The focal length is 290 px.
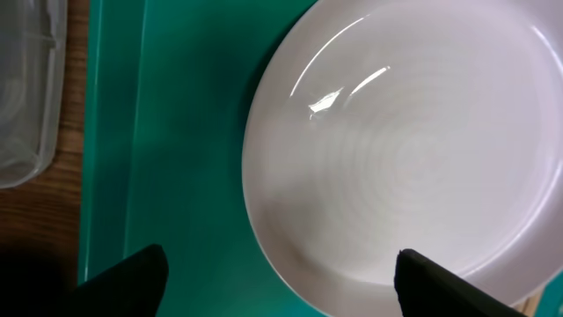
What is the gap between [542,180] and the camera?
15.8 centimetres

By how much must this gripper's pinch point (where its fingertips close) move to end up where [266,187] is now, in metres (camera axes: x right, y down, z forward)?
(-0.007, -0.020, 0.049)

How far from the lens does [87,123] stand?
128 millimetres

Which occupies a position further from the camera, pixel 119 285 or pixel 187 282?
pixel 187 282

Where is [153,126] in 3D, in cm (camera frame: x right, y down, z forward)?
(-6.5, -1.7, 14.3)

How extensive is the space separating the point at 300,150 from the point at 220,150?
0.136ft

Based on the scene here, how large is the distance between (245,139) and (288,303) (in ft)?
0.346

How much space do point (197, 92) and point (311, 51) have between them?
0.059 m

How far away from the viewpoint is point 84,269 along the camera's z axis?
0.466 feet

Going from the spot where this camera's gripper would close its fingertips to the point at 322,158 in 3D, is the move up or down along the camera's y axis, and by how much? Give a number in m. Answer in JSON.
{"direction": "up", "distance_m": 0.034}

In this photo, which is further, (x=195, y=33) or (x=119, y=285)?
(x=195, y=33)

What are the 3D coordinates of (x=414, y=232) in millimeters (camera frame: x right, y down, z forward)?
(75, 41, 161)

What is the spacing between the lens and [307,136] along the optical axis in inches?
5.68

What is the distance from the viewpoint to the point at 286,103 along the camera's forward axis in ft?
0.451

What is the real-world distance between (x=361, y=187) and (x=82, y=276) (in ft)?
0.493

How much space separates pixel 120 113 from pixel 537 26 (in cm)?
20.3

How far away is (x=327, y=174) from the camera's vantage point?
0.492 feet

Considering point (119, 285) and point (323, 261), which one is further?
point (323, 261)

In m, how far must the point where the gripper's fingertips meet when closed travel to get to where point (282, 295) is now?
0.087

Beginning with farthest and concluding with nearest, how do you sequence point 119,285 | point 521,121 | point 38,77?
point 521,121
point 38,77
point 119,285

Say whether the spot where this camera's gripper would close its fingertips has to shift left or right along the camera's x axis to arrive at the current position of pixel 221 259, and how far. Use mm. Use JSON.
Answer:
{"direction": "left", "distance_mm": 34}

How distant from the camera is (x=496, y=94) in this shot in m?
0.147

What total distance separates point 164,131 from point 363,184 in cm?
10.7

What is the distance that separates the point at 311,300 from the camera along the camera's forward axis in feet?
0.487

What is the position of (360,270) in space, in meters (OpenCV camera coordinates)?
(0.044, 0.063, 0.162)

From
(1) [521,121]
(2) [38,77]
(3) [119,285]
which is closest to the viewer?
(3) [119,285]

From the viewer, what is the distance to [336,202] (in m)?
0.154
